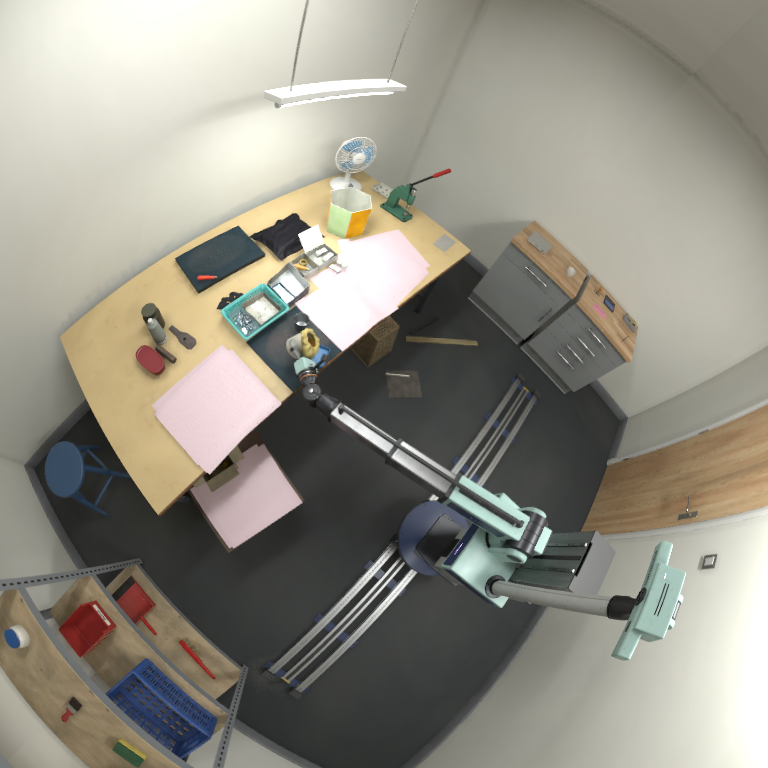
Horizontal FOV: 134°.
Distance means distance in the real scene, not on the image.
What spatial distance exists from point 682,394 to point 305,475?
3163 millimetres

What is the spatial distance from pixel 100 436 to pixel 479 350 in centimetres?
285.8

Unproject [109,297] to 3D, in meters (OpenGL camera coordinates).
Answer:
(-1.335, 0.421, -1.171)

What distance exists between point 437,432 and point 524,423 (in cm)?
78.0

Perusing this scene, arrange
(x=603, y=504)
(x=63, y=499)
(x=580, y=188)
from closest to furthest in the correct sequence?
(x=63, y=499), (x=580, y=188), (x=603, y=504)

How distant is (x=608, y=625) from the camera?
1227 mm

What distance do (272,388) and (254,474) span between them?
17.32 inches

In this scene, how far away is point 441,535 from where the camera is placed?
1672 millimetres

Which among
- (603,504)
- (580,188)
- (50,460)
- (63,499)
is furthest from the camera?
(603,504)

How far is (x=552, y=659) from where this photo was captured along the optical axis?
4.371ft

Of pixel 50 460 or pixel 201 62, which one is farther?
pixel 50 460

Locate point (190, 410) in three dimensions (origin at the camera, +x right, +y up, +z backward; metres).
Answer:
(-0.741, -0.101, -1.108)

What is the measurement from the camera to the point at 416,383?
2.296 m

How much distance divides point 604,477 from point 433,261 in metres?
2.390

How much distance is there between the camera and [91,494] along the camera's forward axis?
4.567ft

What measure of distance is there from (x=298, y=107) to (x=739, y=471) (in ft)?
10.733

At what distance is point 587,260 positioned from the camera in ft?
7.043

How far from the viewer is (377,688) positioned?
4.616ft

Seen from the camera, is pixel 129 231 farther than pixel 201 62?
Yes

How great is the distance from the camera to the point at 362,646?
59.70 inches

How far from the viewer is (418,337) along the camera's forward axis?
244.7 centimetres

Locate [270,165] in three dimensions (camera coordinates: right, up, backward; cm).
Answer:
(-64.4, 124.1, -150.6)

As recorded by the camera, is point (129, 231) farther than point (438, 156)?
No
